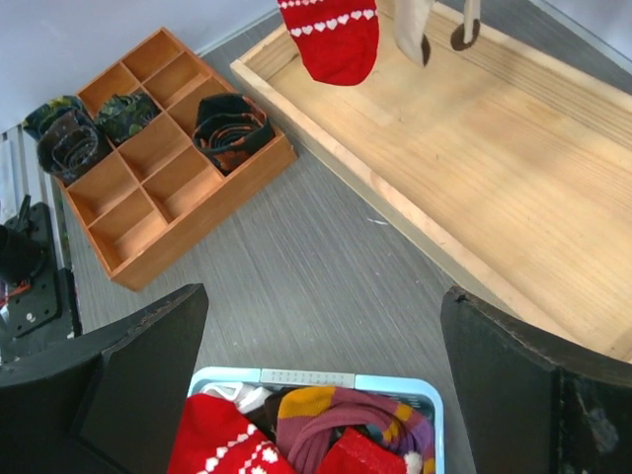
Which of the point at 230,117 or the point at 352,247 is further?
the point at 230,117

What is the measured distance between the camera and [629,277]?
371 millimetres

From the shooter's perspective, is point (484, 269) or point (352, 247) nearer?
point (484, 269)

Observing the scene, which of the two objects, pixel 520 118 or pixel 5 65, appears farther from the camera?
pixel 5 65

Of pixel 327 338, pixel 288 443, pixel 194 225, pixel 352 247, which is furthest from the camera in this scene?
pixel 194 225

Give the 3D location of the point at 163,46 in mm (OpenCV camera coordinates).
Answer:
(-242, -302, 687)

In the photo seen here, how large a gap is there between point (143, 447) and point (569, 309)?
383 mm

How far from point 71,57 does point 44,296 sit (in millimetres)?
402

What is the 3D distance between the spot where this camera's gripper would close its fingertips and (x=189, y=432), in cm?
25.0

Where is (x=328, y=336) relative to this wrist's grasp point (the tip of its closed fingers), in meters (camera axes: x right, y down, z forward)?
(0.011, 0.081, 0.284)

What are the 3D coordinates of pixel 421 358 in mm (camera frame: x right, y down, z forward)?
(99, 115, 397)

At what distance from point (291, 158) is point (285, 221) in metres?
0.085

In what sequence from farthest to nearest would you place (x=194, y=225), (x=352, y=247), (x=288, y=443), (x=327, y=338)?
(x=194, y=225), (x=352, y=247), (x=327, y=338), (x=288, y=443)

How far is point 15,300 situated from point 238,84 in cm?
42.3

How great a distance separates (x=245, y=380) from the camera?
351mm

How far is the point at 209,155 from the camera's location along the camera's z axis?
50.6 cm

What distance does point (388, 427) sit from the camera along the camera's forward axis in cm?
31.6

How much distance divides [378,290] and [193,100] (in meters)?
0.374

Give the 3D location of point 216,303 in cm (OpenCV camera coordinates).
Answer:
(-11.2, 7.6, 48.7)

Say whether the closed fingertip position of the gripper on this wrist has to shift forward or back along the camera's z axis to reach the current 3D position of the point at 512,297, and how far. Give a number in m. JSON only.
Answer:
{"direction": "forward", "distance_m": 0.199}

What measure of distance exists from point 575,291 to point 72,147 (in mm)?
653

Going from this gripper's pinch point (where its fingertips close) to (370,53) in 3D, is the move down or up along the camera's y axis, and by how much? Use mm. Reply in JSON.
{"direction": "up", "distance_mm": 178}

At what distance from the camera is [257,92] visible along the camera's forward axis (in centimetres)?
55.1

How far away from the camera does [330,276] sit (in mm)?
461

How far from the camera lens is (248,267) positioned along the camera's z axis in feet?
1.629

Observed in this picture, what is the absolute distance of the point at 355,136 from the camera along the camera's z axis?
529 millimetres

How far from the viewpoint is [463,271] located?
37.8cm
